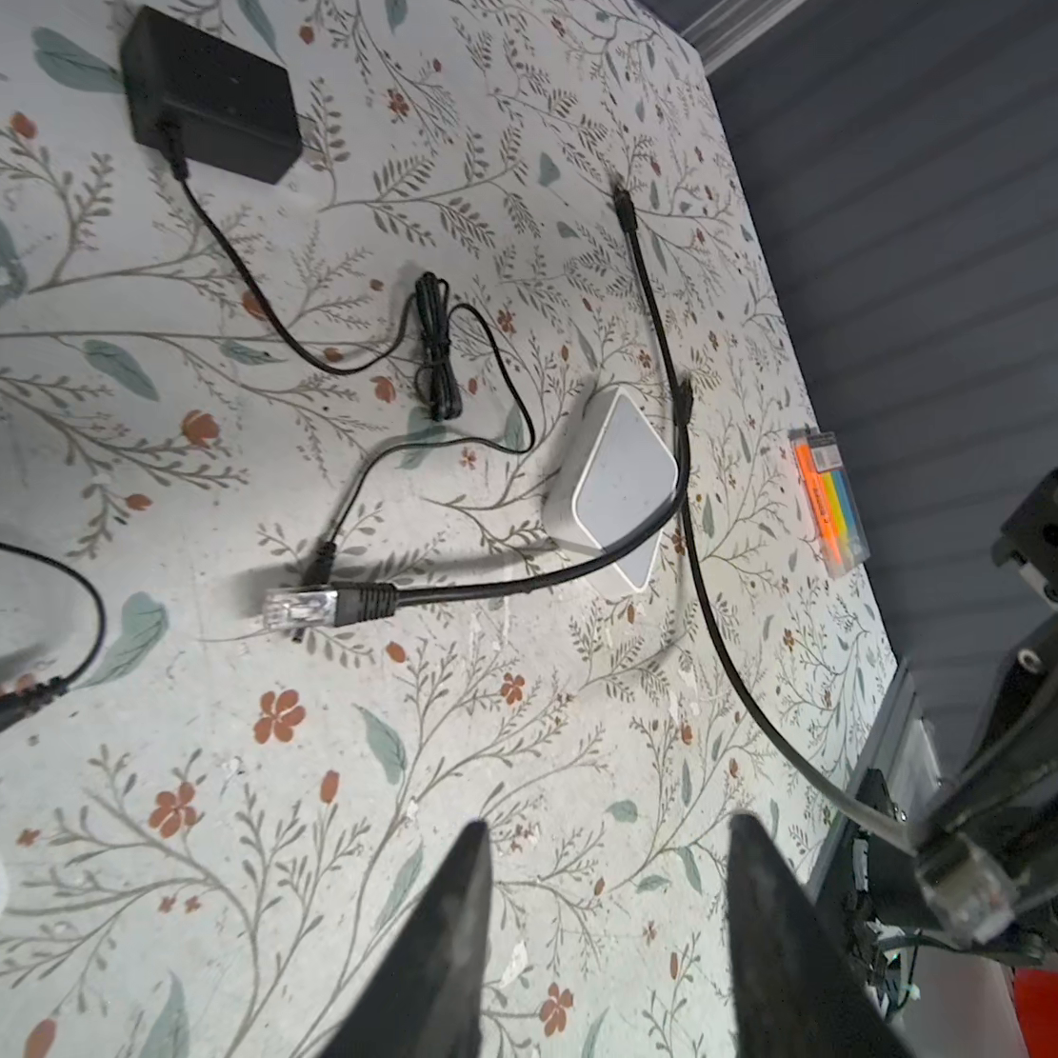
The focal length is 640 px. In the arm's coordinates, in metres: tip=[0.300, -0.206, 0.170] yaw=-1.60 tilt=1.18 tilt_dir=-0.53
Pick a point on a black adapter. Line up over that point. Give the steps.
Black adapter: pixel (205, 88)
Spot straight below the gripper: (189, 857)
Error right in the image ≈ -0.066 m (as if seen from straight overhead; perspective puts the point's pixel right of the landing spot)
Error up in the image ≈ 0.219 m
Image right, in the arm's axes = (cos(yaw), sin(yaw)) = (cos(-1.60), sin(-1.60)) = (-0.029, -1.000)
Image up, in the arm's axes = (-sin(yaw), cos(yaw)) = (1.000, -0.029)
Move = error right * image right + error up * image up = -0.066 * (-0.029, -1.000) + 0.219 * (1.000, -0.029) = (0.221, 0.060) m
Goal = tip + move = (0.300, -0.206) + (0.221, 0.060) = (0.521, -0.146) m
Length of the move = sqrt(0.221^2 + 0.060^2) = 0.229 m
Lined up before moving (within 0.02 m)? 0.229 >= 0.02, so no
